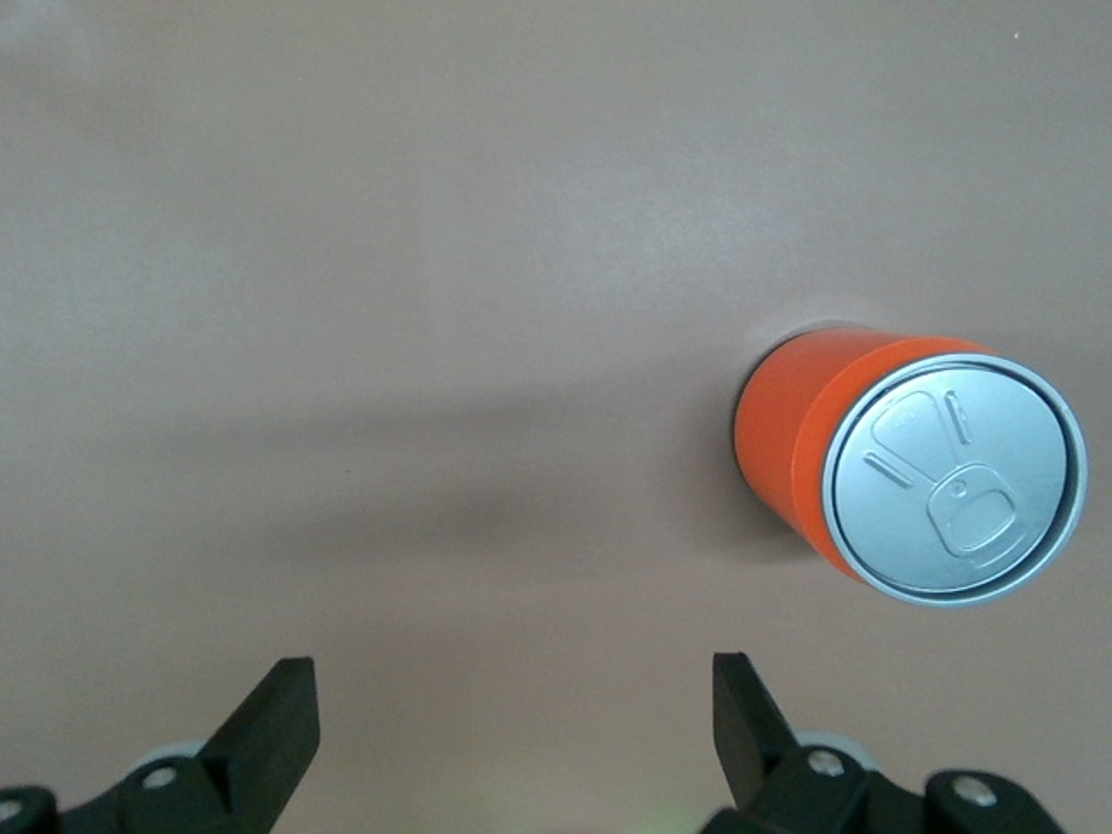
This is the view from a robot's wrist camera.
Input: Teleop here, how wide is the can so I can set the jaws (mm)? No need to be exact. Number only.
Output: 167
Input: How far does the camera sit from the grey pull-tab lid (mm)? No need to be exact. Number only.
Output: 421
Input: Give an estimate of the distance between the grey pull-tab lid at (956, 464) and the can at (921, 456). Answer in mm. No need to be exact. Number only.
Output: 23
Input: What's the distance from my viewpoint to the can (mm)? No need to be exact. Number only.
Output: 421
